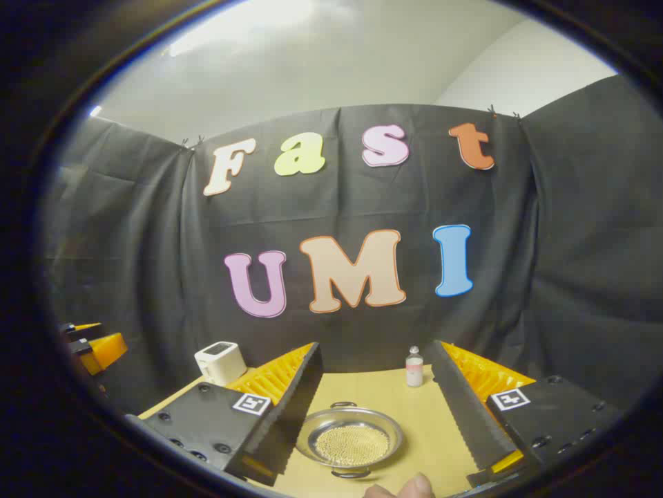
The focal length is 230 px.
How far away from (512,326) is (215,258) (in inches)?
54.53

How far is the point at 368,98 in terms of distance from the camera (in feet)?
3.82

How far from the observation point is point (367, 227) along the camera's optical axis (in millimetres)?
868

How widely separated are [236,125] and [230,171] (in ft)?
1.36

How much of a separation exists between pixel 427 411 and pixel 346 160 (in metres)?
1.13

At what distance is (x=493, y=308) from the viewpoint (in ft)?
2.45

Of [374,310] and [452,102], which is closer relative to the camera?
[374,310]

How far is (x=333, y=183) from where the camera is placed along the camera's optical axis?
918 mm

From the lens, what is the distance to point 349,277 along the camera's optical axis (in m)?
0.84

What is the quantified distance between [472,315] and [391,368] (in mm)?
436

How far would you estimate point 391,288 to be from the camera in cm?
81.5

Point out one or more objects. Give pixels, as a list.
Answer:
- pot [349,442]

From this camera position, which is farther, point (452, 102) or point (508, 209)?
point (452, 102)

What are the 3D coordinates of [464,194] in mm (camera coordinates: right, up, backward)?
(577, 287, -828)

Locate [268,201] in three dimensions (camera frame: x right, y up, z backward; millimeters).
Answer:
(-279, 228, -915)

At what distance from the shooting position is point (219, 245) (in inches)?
34.45

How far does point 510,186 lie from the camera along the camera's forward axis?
30.48 inches
